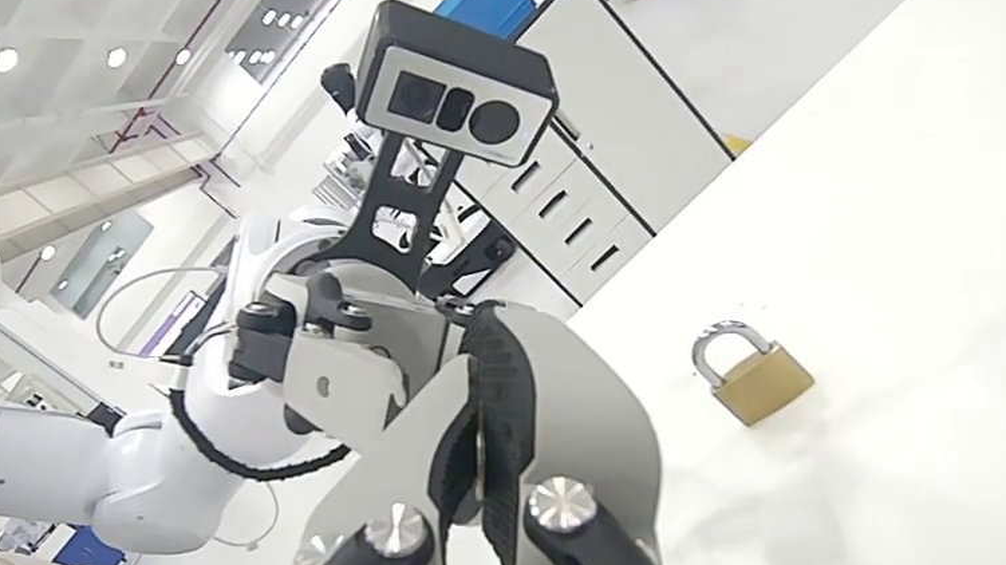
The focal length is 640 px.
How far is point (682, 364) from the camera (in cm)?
44.3
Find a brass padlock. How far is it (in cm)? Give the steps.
Location: (761, 384)
Opposite edges: (717, 398), (772, 343)
Span in pixels = sqrt((772 - 717)^2 + (398 - 343)^2) = 78 px
True span ≈ 4.0 cm
Distance from the camera = focal length * true span / span in pixels = 640 * 4.0 / 78 = 32.8 cm
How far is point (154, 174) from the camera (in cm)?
555.6
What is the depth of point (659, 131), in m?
1.741
